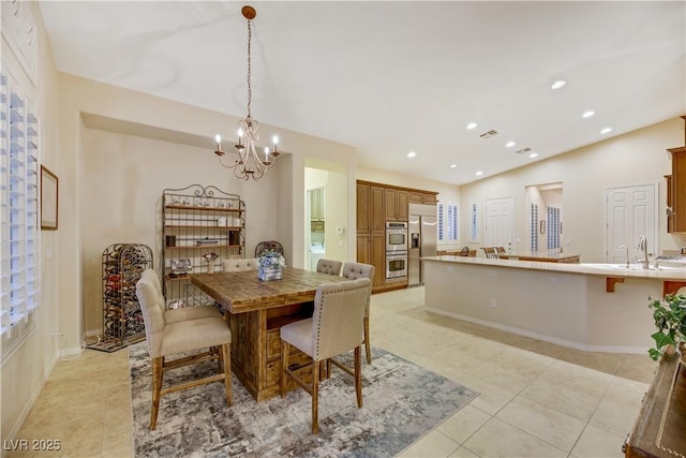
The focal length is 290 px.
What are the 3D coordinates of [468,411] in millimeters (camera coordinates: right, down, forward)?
(935, 1353, 2168)

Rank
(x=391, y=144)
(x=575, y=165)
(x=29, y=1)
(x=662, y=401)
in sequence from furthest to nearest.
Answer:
(x=575, y=165) → (x=391, y=144) → (x=29, y=1) → (x=662, y=401)

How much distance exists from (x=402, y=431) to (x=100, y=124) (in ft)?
14.7

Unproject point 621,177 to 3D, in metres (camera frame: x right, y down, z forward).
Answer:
(5.94, -1.10, 6.23)

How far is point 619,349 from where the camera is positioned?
10.6ft

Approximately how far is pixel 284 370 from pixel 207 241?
8.87 ft

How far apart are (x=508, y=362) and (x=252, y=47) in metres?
4.17

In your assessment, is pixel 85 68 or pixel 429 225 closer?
pixel 85 68

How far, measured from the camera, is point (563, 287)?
11.3 feet

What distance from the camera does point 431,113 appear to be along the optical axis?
4594 mm

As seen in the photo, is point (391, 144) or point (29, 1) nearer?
point (29, 1)

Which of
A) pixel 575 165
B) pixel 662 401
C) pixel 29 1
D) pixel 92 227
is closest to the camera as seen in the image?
pixel 662 401

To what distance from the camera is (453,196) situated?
363 inches

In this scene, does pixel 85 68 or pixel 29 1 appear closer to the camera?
pixel 29 1

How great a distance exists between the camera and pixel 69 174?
310 cm

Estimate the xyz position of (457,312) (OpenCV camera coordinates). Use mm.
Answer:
(1739, 1273, 4445)

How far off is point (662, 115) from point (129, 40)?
8458mm

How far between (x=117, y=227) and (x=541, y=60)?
5.70 m

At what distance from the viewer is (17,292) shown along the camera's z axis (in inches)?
75.4

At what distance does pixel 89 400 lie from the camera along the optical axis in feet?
7.53

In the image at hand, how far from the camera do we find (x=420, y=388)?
247 centimetres

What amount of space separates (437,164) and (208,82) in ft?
17.7

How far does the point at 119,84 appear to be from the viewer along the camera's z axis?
129 inches
